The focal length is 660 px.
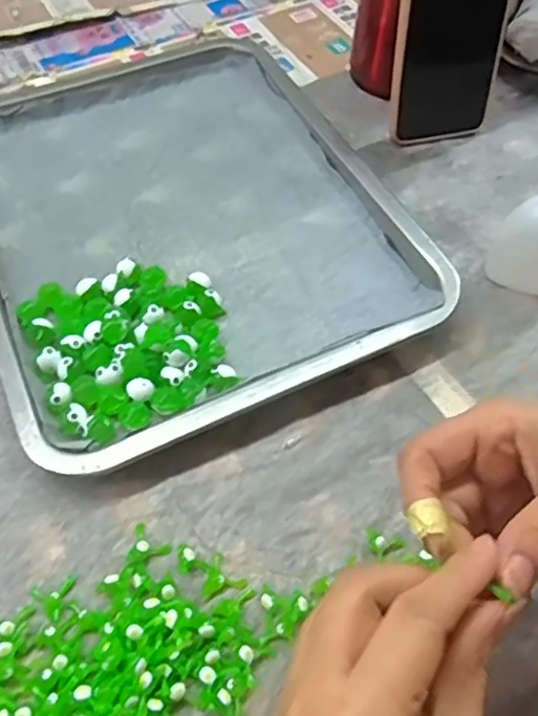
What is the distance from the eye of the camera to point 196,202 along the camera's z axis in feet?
1.447

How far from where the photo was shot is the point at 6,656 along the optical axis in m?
0.289

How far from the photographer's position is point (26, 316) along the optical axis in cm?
37.6

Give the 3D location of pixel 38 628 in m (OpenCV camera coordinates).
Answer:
(-0.104, 0.121, 0.299)

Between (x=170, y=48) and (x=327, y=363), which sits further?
(x=170, y=48)

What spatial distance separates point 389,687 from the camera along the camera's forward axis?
0.197 m

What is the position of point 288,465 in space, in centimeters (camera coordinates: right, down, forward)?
(1.0, 5.6, 34.5)

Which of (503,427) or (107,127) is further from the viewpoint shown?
(107,127)

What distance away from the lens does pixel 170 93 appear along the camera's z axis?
0.496m

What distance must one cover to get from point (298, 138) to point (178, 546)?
0.296 metres

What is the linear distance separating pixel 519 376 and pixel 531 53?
0.290 meters

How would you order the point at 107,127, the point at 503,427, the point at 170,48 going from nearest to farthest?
the point at 503,427 → the point at 107,127 → the point at 170,48

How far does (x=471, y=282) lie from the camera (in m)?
0.419

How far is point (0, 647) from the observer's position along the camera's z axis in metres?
0.289

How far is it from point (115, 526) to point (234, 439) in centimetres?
7.4

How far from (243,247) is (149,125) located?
0.136m

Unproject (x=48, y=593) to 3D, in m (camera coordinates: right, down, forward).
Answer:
(-0.102, 0.108, 0.306)

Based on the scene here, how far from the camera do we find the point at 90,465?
322 mm

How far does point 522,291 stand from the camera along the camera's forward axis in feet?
1.356

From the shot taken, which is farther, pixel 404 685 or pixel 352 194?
pixel 352 194

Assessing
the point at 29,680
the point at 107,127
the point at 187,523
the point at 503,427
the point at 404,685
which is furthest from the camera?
the point at 107,127

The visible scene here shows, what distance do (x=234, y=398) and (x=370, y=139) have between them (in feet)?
0.815

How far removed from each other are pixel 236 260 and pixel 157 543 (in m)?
0.183
